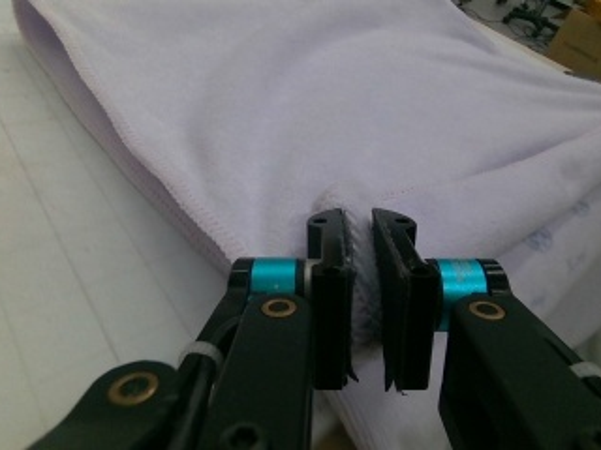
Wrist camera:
What is the depth value of the spot at column 568, row 179?
A: 8 inches
B: 4 inches
C: 14 inches

A

How far back from the spot at column 327, row 299 is the spot at column 376, row 85 along the optical axis?
A: 5 inches
B: 7 inches

B

Which one is closer up, the spot at column 89, row 220 or the spot at column 558, row 180?
A: the spot at column 558, row 180
B: the spot at column 89, row 220

B

How far away from the viewer does the spot at column 57, row 383 sit?
A: 4 inches
B: 8 inches

A

Tell me the distance from the viewpoint to the spot at column 123, row 115.
A: 3 inches
B: 6 inches
C: 12 inches
D: 2 inches

B

